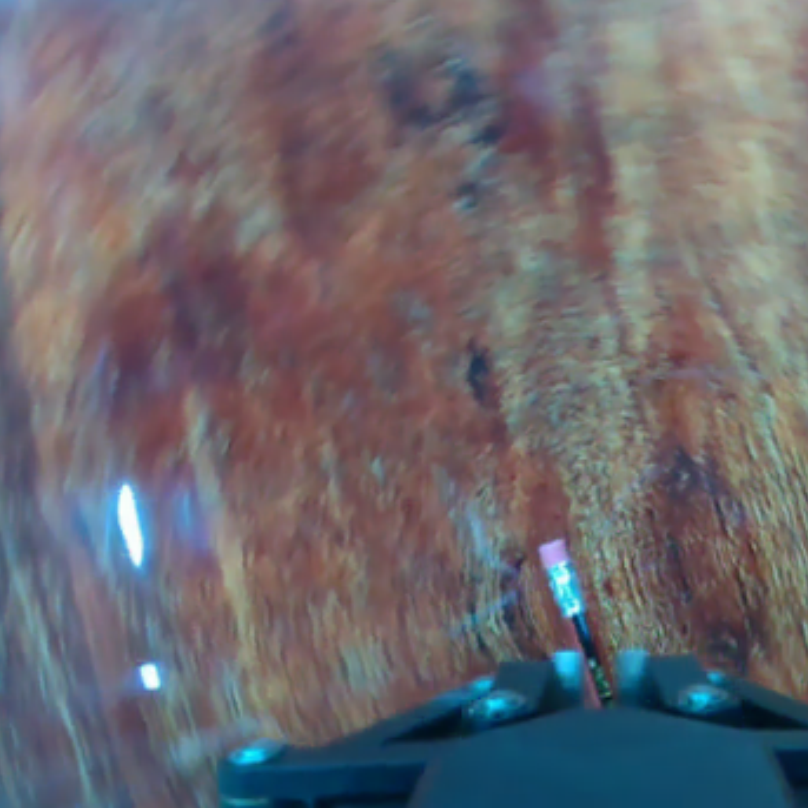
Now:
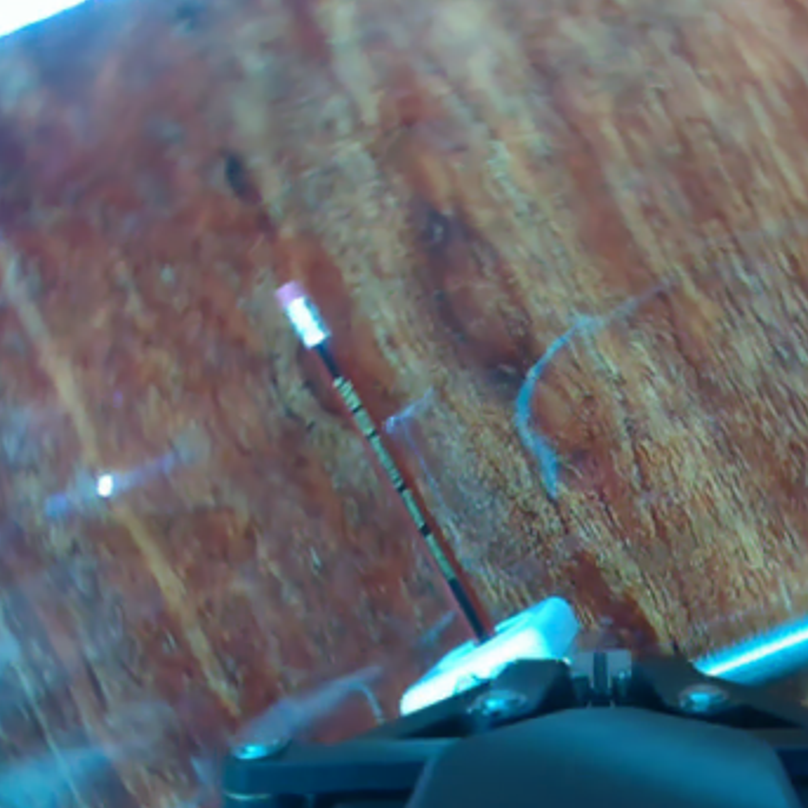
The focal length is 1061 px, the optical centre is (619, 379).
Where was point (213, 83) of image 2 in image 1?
[478, 271]
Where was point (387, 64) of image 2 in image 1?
[670, 293]
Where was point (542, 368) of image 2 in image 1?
[769, 647]
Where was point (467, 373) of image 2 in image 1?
[685, 637]
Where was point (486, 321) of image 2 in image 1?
[718, 584]
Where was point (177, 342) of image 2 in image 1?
[371, 545]
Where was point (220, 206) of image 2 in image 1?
[453, 404]
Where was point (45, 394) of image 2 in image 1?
[207, 577]
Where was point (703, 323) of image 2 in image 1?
out of view
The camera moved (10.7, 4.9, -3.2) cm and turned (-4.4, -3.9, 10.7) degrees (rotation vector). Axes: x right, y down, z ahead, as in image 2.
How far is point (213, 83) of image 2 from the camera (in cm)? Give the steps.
In image 1: (478, 271)
Lens distortion: small
With the camera's turn undone = (478, 271) rotated by (4.4, 3.9, -10.7) degrees = (524, 211)
Disparity in x = 524 - 213 = 311 px
Pixels from centre = 524 - 619 = -95 px
Depth = (focal length * move right - pixels from centre * move ahead) / disparity = (1061 * 10.7 - (-95) * (-3.2)) / 311 = (11352.7 - 304) / 311 = 11048.7 / 311 = 35.5 cm
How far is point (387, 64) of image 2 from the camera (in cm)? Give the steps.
In image 1: (670, 293)
Lens distortion: small
With the camera's turn undone = (670, 293) rotated by (4.4, 3.9, -10.7) degrees = (718, 195)
Disparity in x = 718 - 387 = 331 px
Pixels from centre = 718 - 619 = 99 px
Depth = (focal length * move right - pixels from centre * move ahead) / disparity = (1061 * 10.7 - 99 * (-3.2)) / 331 = (11352.7 - (-316.8)) / 331 = 11669.5 / 331 = 35.3 cm
